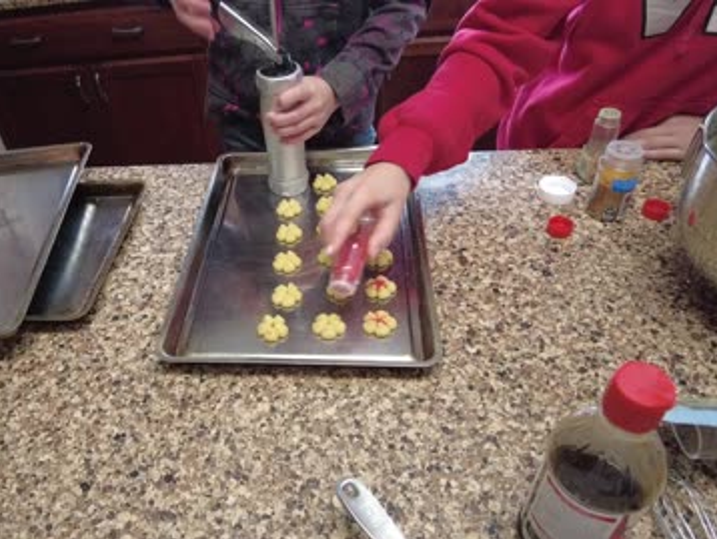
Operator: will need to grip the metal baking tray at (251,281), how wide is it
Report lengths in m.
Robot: 0.30 meters
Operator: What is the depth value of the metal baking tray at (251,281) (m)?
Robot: 0.81 meters
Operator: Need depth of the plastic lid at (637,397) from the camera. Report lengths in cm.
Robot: 43 centimeters
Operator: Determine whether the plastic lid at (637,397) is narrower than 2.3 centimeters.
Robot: No
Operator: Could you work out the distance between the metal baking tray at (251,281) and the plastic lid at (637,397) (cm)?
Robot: 47 centimeters
